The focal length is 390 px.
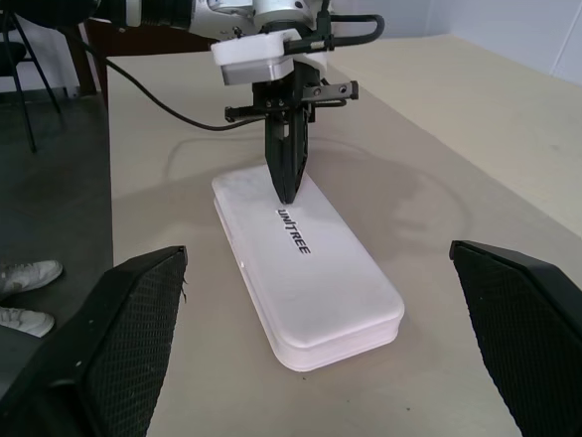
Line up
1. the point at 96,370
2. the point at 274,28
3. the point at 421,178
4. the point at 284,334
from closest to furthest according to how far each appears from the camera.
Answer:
the point at 96,370, the point at 284,334, the point at 274,28, the point at 421,178

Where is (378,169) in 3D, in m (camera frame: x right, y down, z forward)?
(0.095, -0.053, 0.422)

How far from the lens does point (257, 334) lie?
0.260 metres

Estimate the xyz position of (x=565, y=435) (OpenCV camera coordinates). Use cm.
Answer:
(4.4, 3.5, 6.1)

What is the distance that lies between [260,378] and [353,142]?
0.313 m

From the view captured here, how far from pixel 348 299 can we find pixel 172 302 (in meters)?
0.173

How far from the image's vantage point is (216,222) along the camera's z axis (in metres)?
0.347

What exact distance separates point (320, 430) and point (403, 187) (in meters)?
0.257

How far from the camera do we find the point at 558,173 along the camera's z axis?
43.0 cm

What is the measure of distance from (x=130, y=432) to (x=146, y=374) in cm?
1.0

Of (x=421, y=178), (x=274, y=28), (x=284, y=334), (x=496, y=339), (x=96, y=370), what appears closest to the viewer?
(x=96, y=370)

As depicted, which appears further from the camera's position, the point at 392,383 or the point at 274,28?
the point at 274,28

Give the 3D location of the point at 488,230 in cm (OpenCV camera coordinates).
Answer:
(17.6, 1.1, 34.7)

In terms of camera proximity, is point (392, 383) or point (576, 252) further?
point (576, 252)

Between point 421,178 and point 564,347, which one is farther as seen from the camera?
point 421,178

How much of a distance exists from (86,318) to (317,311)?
0.188m

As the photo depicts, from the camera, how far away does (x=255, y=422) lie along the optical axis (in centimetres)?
21.3

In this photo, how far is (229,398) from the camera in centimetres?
22.3

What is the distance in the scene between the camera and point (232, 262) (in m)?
0.312

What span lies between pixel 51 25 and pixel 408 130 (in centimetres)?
39.2

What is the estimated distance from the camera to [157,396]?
0.079 m

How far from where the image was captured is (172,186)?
1.272ft

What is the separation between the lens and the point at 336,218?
0.311 metres
